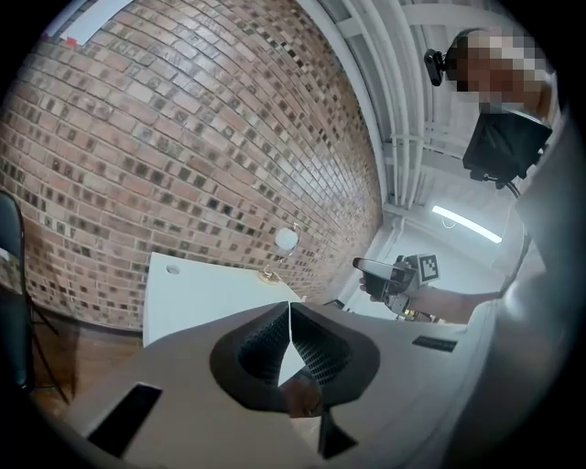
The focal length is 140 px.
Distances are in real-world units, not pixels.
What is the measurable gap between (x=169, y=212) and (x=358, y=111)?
1.580 m

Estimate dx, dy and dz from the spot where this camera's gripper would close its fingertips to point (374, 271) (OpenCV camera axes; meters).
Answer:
(0.179, 0.034, 0.154)

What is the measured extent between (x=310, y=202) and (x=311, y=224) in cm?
20.9

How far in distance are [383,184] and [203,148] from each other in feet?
8.596

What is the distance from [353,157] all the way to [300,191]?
2.427 ft

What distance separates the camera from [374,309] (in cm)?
263.1

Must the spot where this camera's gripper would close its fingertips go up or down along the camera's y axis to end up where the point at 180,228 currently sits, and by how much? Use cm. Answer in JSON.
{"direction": "up", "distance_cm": 6.5}

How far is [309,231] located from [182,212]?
922 millimetres

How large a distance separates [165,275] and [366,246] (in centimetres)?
345.6

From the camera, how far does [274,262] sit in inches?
41.09

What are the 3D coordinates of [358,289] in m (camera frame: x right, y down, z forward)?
(1.650, 1.387, 2.903)

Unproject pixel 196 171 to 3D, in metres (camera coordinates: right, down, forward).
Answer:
(-0.380, -0.246, 0.484)

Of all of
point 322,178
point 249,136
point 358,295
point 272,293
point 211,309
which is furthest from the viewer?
point 358,295

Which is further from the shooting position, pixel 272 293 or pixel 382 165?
pixel 382 165

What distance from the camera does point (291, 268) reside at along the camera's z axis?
48.70 inches

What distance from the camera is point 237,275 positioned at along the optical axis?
28.68 inches

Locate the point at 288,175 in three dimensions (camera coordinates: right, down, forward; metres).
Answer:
(0.003, -0.333, 0.788)

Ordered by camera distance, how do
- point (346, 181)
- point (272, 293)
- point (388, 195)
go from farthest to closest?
1. point (388, 195)
2. point (346, 181)
3. point (272, 293)

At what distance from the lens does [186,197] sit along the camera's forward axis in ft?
1.637

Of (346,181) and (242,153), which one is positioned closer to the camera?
(242,153)

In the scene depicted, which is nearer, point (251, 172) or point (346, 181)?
point (251, 172)

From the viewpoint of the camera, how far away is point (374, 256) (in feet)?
10.249

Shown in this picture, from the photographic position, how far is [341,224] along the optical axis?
4.989ft

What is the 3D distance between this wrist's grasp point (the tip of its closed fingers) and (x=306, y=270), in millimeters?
1397

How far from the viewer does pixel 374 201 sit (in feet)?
6.840

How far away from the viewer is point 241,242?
77.8 cm

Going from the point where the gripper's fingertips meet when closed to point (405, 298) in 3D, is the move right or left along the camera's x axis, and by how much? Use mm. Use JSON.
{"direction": "right", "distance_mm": 250}
